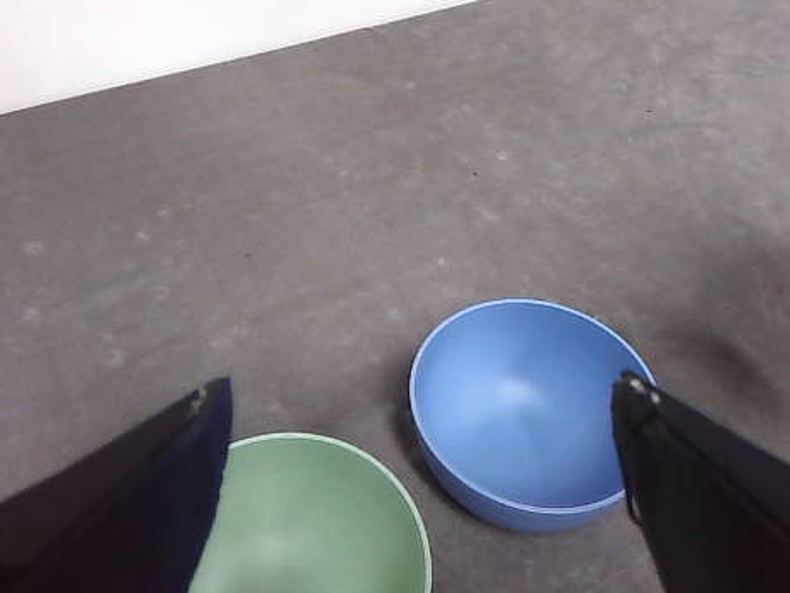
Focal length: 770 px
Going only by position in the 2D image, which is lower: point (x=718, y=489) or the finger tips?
point (x=718, y=489)

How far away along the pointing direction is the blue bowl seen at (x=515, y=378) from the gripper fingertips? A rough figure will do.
35 cm

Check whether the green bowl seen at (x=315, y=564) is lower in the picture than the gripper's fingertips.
yes

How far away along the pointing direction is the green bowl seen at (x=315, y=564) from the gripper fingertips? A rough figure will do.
23 cm

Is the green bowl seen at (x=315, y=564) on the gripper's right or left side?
left

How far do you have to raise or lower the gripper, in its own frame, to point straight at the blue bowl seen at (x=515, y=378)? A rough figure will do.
20 cm down

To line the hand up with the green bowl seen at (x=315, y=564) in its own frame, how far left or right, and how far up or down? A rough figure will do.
6 cm left, 25 cm down

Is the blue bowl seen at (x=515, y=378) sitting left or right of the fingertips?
right

